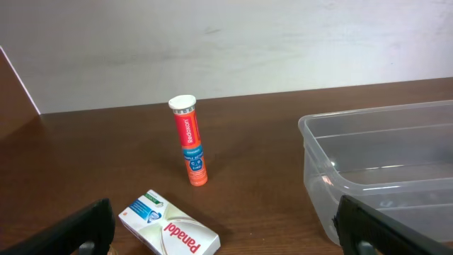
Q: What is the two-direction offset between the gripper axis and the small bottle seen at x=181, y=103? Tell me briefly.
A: Go 5.4 cm to the left and 2.3 cm down.
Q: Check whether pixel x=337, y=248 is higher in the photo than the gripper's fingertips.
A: No.
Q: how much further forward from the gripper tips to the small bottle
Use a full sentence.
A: Along the tool axis, the small bottle sits beyond the tool tip by 19.3 cm.
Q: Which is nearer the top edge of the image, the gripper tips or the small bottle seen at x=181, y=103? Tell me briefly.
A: The small bottle seen at x=181, y=103 is closer to the top edge than the gripper tips.
